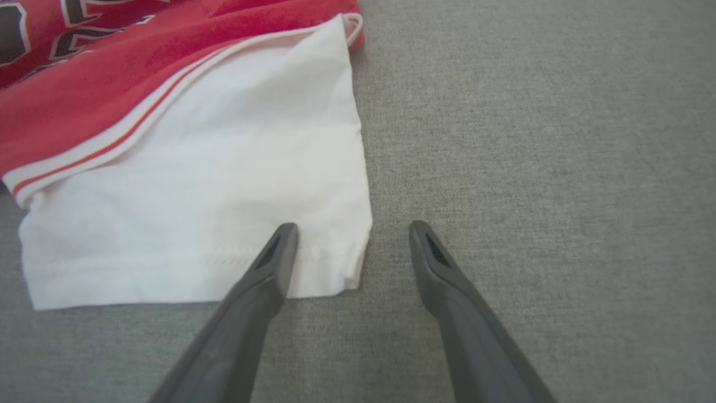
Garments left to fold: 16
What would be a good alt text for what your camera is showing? Two dark gripper fingers reach toward a red and white garment lying on a grey fabric-like surface.
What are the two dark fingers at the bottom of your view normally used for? They are normally used for gripping and holding objects.
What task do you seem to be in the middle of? I seem to be handling a piece of clothing, perhaps to grasp or fold it.
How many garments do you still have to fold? I still have 16 garments to fold.
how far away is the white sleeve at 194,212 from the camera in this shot 4.5 in
